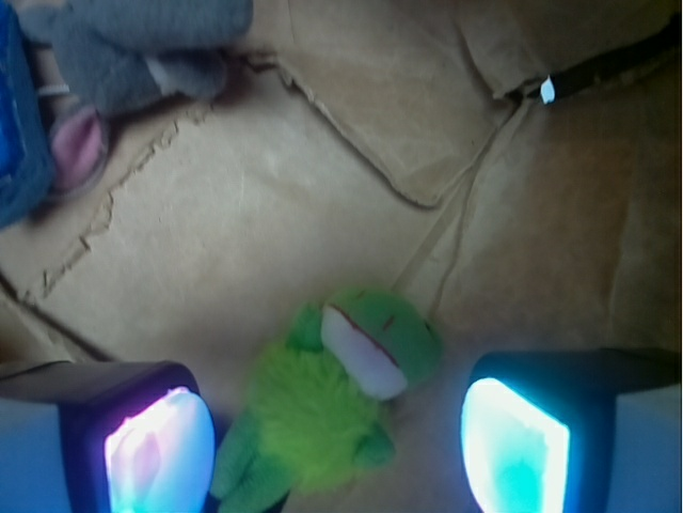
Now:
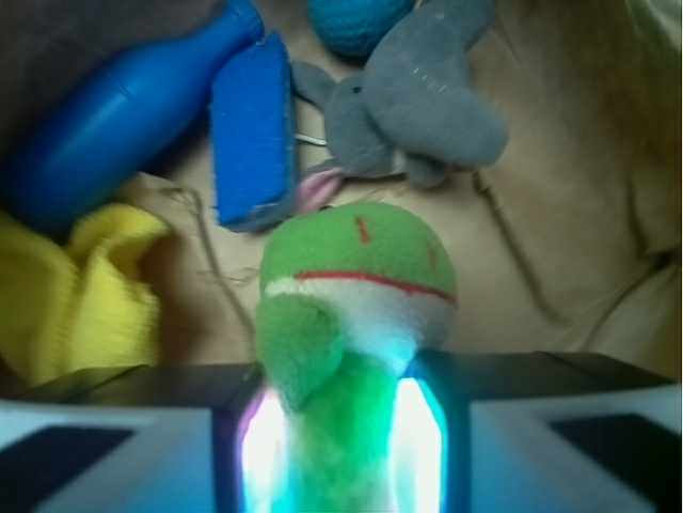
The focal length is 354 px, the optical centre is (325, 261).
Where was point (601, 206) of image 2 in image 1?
[435, 67]
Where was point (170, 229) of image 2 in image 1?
out of view
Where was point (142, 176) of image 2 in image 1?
out of view
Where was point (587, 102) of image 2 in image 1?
out of view
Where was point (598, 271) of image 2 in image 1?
[450, 141]
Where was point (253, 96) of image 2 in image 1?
out of view
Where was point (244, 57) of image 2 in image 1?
out of view
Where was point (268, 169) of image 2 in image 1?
out of view
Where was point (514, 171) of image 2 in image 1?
[324, 52]
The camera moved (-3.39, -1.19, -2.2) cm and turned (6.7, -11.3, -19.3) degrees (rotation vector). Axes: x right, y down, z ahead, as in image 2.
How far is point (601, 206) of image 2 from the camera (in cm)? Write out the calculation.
Match in image 1: (435, 67)
Lens distortion: too large to triangulate
Depth by eye ≈ 13.8 cm
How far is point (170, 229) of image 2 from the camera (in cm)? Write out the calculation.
Match in image 1: out of view, so can't triangulate
Depth by eye ≈ 13.8 cm
